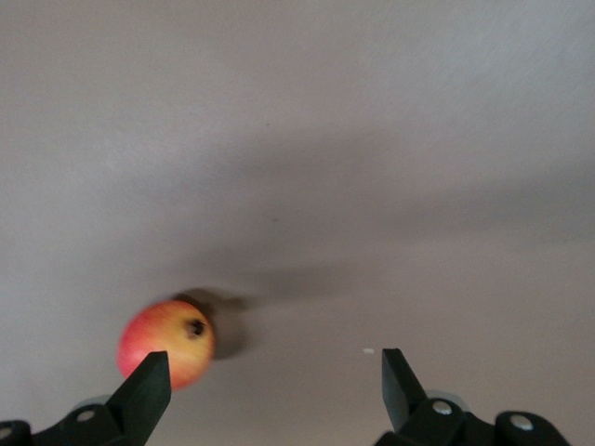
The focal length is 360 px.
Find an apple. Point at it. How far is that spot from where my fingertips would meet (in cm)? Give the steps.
Where the fingertips would meet: pixel (276, 355), depth ~ 16.4 cm
Apple: pixel (174, 327), depth ~ 29.1 cm
Ahead = object depth - fingertip depth = 29.1 - 16.4 = 12.7 cm
Right of the fingertips ~ -9.1 cm
Down from the fingertips ~ 2.4 cm
Straight-line distance = sqrt(ahead**2 + right**2 + down**2) = sqrt(12.7**2 + (-9.1)**2 + 2.4**2) = 15.8 cm
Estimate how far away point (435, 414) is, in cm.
10.0
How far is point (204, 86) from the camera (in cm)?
27.5
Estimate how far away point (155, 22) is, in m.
0.268
